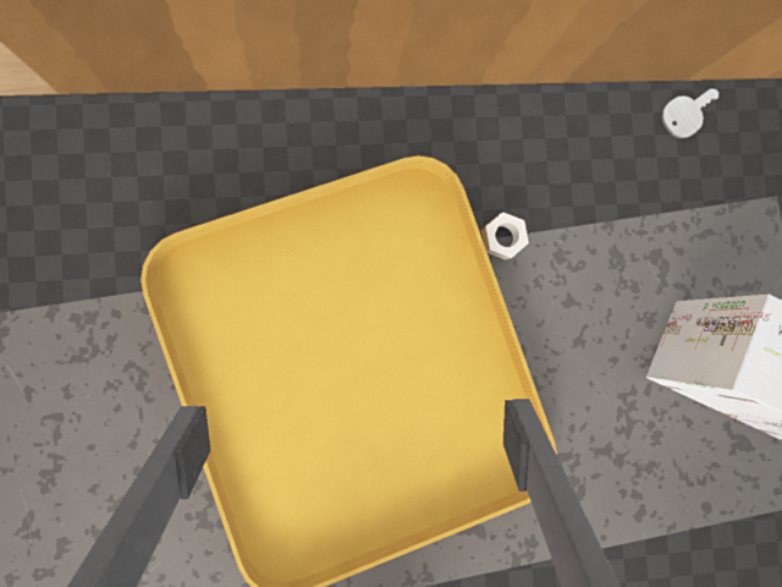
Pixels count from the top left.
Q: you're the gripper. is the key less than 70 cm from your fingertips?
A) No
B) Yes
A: B
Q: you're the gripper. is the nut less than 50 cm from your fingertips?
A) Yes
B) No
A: A
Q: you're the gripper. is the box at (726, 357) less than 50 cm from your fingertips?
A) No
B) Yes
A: B
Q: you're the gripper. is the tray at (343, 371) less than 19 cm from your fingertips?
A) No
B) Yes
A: A
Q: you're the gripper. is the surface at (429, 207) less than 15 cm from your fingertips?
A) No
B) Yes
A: A
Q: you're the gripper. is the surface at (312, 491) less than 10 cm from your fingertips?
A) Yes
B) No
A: B
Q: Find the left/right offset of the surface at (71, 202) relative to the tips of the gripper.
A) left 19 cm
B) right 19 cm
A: A
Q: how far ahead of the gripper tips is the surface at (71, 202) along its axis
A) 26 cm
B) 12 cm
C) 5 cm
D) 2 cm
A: A
